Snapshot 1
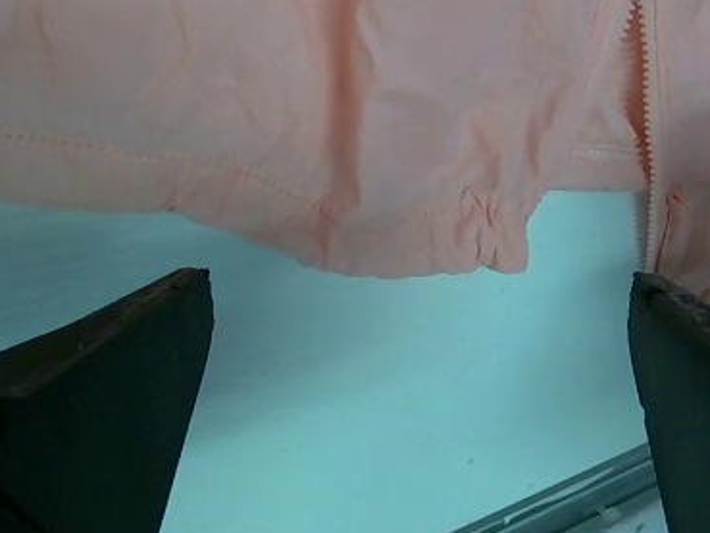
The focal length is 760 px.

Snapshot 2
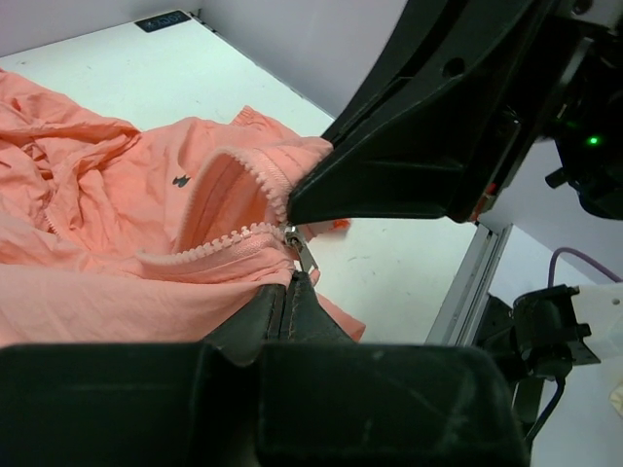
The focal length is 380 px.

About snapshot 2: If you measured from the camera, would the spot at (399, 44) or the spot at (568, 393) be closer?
spot at (399, 44)
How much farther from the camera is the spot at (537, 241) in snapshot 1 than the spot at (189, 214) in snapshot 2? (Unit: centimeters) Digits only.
13.7
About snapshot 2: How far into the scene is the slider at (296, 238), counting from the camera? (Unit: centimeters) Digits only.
15.0
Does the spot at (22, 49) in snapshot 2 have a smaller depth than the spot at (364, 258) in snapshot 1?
no
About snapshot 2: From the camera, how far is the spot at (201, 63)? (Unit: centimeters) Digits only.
66.4
